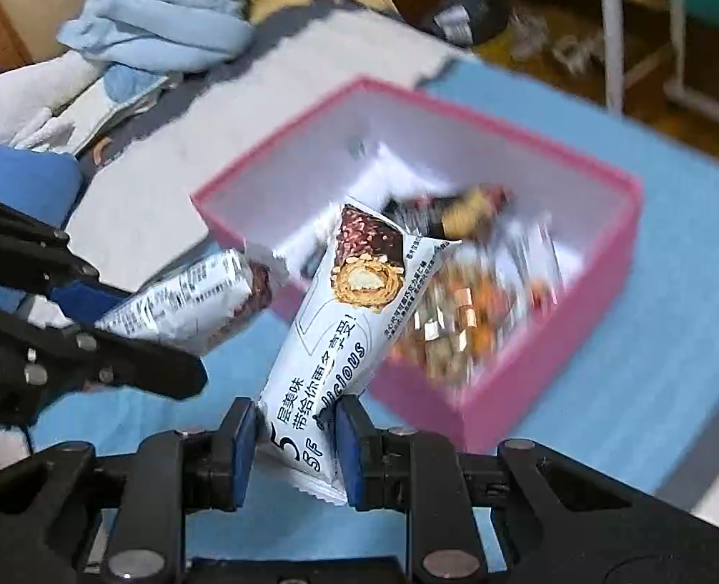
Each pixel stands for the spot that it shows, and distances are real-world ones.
Straight-line distance, the spot at (651,301) to the spot at (587,428): 12.1 centimetres.
In this image, the depth of the spot at (380,42) is roughly 77.4 centimetres.
From the lens, the spot at (587,428) is about 33.1 centimetres away.
From the camera's viewpoint, the farther of the spot at (431,52) and the spot at (3,3) is the spot at (3,3).
